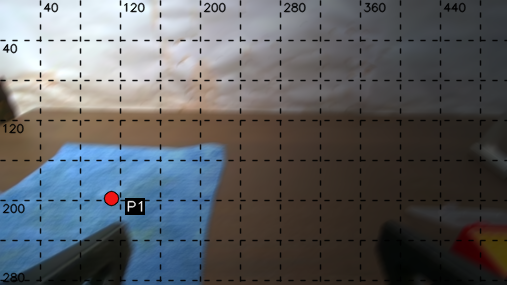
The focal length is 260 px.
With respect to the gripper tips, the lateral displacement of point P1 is 20.4 cm left.
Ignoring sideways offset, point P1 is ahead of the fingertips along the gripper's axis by 20.0 cm.
